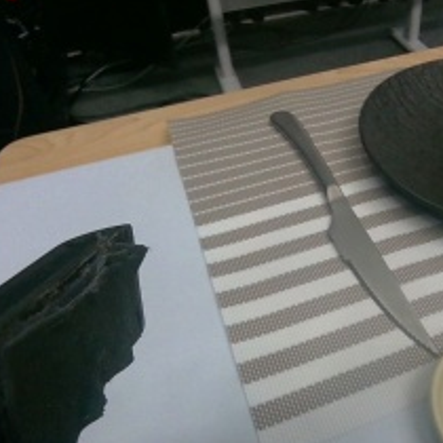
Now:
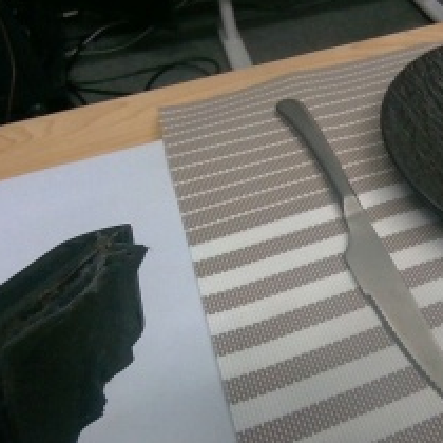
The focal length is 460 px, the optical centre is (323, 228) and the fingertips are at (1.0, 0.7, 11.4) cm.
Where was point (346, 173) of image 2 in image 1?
[330, 168]
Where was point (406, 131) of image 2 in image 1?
[380, 134]
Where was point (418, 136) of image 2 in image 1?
[391, 137]
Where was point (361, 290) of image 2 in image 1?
[342, 257]
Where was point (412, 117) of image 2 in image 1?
[386, 122]
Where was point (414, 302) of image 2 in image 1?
[386, 266]
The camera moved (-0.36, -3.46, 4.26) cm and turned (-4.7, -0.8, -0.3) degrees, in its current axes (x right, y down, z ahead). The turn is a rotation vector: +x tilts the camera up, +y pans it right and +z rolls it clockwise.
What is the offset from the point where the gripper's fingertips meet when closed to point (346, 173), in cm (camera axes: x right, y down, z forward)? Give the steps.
In image 1: (330, 168)
Lens distortion: small
With the camera's turn undone = (330, 168) rotated by (4.7, 0.8, 0.3) degrees = (337, 129)
Disparity in y = 129 − 173 = -44 px
Pixels from centre = 129 − 228 = -99 px
Depth = (focal length × move down − pixels from centre × move ahead) ÷ disparity = (460 × (-3.46) − (-99) × 4.26) ÷ (-44) = (-1591.6 − (-421.74)) ÷ (-44) = -1169.86 ÷ (-44) = 26.6 cm
Right of the camera = (x − centre x) × depth ÷ focal length = (346 − 323) × 26.6 ÷ 460 = 1.3 cm
Down from the camera = (y − centre y) × depth ÷ focal length = (173 − 228) × 26.6 ÷ 460 = -3.2 cm
From the fingertips = (right, down, depth) − fingertips = (1.3, -3.2, 26.6) − (1.0, 0.7, 11.4) = (0.3, -3.9, 15.2) cm
Between the fingers? no
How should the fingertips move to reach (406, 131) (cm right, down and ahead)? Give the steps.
In image 1: (380, 134)
Lens distortion: small
With the camera's turn undone = (380, 134) rotated by (4.7, 0.8, 0.3) degrees = (388, 94)
Disparity in y = 94 − 131 = -37 px
Pixels from centre = 94 − 228 = -134 px
Depth = (focal length × move down − pixels from centre × move ahead) ÷ disparity = (460 × (-3.46) − (-134) × 4.26) ÷ (-37) = (-1591.6 − (-570.84)) ÷ (-37) = -1020.76 ÷ (-37) = 27.6 cm
Right of the camera = (x − centre x) × depth ÷ focal length = (406 − 323) × 27.6 ÷ 460 = 5.0 cm
Down from the camera = (y − centre y) × depth ÷ focal length = (131 − 228) × 27.6 ÷ 460 = -5.8 cm
From the fingertips = (right, down, depth) − fingertips = (5.0, -5.8, 27.6) − (1.0, 0.7, 11.4) = (4.0, -6.5, 16.2) cm
Between the fingers? no
